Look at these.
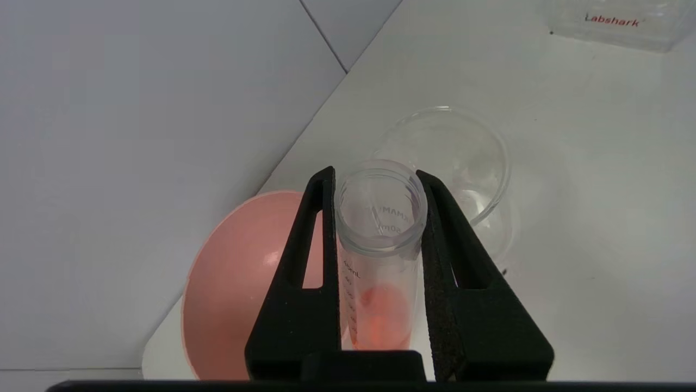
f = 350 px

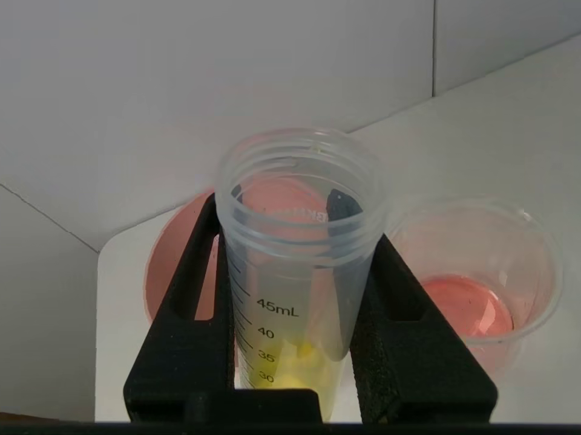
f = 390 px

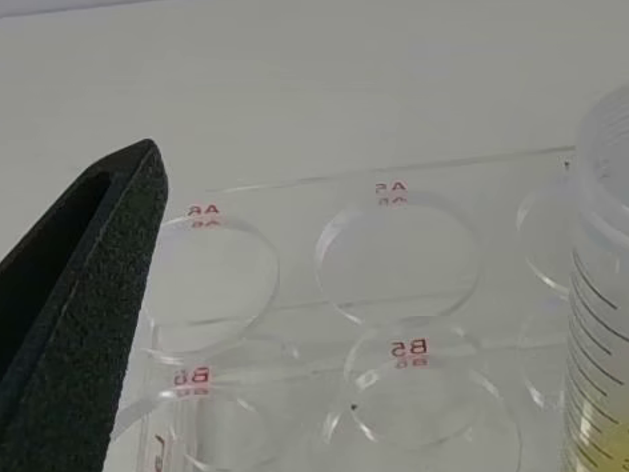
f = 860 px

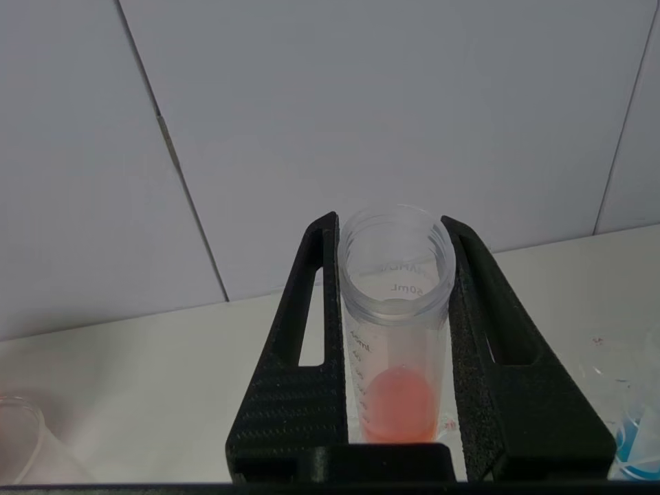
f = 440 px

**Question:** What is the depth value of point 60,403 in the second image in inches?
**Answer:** 28.5 in

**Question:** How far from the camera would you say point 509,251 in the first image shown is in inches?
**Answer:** 10.2 in

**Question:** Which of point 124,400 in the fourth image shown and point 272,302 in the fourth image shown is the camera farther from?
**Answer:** point 272,302 in the fourth image shown

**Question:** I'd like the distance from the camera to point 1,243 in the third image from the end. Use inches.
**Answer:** 14.6 in

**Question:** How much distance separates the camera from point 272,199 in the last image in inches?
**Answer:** 15.6 in

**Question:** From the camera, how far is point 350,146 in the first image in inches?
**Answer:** 14.2 in

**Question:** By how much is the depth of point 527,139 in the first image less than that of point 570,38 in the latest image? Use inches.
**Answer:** 2.1 in

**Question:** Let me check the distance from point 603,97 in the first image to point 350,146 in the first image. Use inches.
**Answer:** 8.6 in

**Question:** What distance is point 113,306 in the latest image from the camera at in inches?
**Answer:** 17.8 in

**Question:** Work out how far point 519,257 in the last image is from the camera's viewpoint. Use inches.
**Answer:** 17.9 in

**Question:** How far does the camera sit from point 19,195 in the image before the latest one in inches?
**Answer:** 11.4 in

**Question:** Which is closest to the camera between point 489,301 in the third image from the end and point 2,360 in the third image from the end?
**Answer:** point 489,301 in the third image from the end

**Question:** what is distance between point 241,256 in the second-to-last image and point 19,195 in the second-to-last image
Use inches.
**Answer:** 3.2 in

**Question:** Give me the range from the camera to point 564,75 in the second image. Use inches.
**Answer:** 14.6 in

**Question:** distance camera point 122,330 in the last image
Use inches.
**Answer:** 17.7 in

